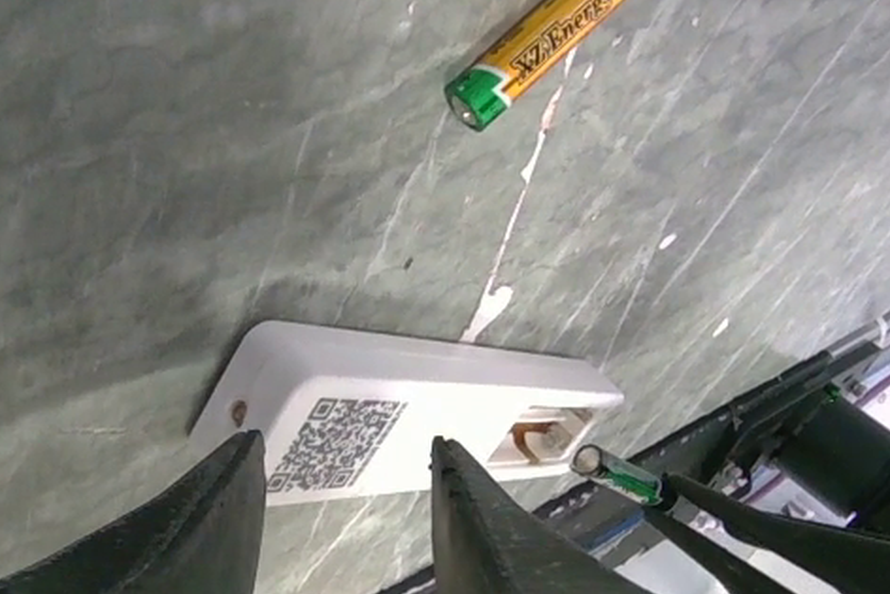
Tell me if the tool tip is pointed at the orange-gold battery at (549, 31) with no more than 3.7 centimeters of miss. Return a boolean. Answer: false
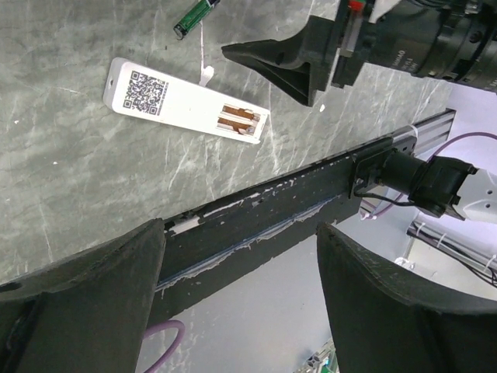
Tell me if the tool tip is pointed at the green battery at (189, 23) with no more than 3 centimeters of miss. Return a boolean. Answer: false
